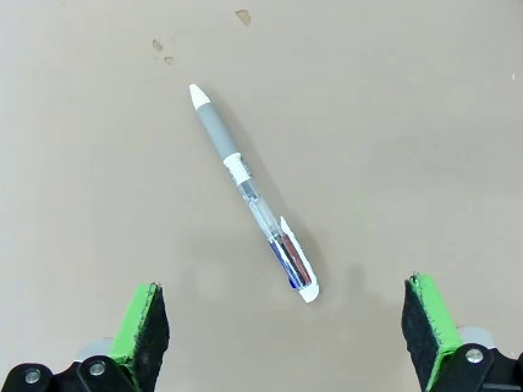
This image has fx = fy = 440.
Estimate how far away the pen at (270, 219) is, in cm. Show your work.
Actual span ≈ 13.9 cm
Edge pixels: (194, 84), (314, 298)
Apparent span = √((314 − 194)² + (298 − 84)²) = 245 px
Depth = focal length × actual span / apparent span = 440 × 13.9 / 245 = 25.0 cm
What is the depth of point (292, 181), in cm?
24.6
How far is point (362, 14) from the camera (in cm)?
25.2
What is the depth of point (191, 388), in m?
0.241
